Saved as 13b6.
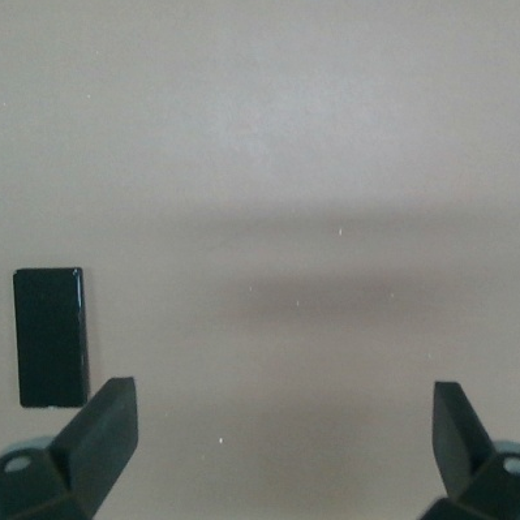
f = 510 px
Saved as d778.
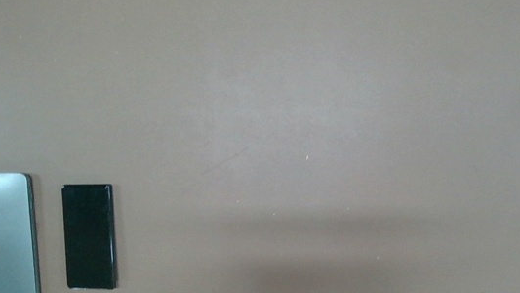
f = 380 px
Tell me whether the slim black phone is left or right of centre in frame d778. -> left
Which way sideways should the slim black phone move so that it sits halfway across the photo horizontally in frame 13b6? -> right
